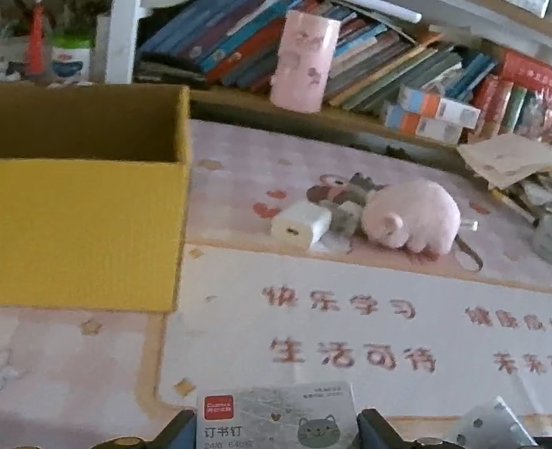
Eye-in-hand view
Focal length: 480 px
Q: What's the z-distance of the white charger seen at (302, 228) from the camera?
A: 17.9 in, roughly.
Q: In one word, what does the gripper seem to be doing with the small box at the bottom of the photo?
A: Holding
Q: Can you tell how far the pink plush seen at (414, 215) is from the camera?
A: Looks like 18.5 in.
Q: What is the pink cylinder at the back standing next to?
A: The pink cylinder is standing next to the books on the shelf.
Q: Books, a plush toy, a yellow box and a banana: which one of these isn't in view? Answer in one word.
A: Banana
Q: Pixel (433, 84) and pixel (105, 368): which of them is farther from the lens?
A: Pixel (433, 84) is further away.
